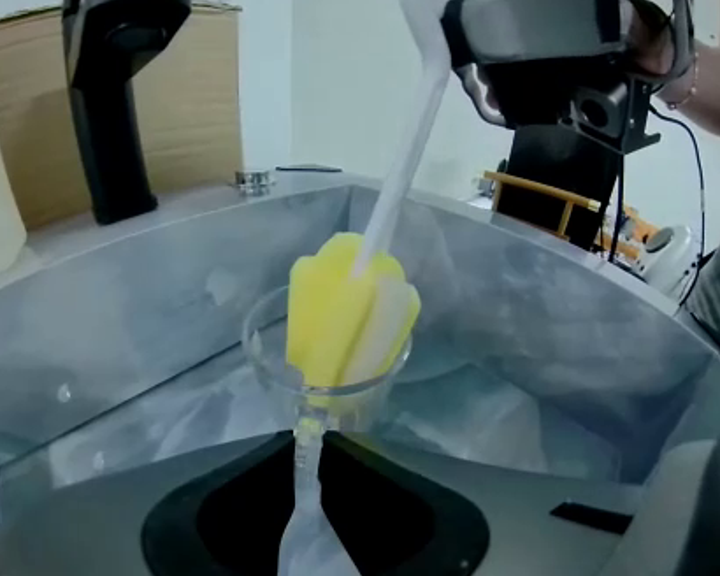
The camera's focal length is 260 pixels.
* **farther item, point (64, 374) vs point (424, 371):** Point (424, 371).
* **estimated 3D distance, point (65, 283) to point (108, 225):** 5.7 cm.
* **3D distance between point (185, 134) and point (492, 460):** 41.7 cm.
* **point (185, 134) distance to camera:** 22.6 cm.
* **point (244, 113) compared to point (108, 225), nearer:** Point (108, 225).
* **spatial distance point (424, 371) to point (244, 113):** 36.0 cm.
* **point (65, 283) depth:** 9.5 cm.
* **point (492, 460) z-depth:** 17.7 cm.
